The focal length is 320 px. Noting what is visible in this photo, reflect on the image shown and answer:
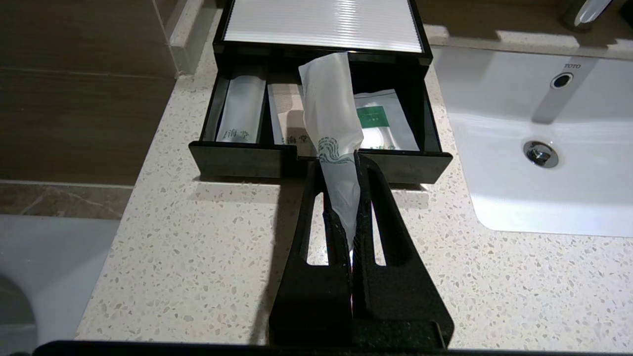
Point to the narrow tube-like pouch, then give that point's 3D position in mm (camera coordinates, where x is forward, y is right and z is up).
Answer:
[328,114], at (123, 4, 26)

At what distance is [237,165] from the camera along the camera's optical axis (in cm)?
27.6

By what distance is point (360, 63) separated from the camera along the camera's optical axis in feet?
1.053

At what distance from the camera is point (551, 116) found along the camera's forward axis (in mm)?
574

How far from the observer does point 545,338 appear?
245 mm

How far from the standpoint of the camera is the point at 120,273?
0.250 meters

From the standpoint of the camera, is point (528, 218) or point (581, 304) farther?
point (528, 218)

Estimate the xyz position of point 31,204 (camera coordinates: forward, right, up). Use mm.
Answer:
(552, -493, -36)

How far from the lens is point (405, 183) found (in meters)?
0.316

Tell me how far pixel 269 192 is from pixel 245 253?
6.2 centimetres

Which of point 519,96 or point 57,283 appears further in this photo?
point 519,96

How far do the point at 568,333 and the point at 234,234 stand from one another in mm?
275

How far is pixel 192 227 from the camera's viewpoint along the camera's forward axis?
274 mm

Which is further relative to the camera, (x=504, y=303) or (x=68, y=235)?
(x=68, y=235)

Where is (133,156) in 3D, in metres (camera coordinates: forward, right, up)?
(0.505, -0.290, 0.043)

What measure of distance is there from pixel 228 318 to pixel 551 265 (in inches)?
10.74

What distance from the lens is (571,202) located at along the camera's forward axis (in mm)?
497

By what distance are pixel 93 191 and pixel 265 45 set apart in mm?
460
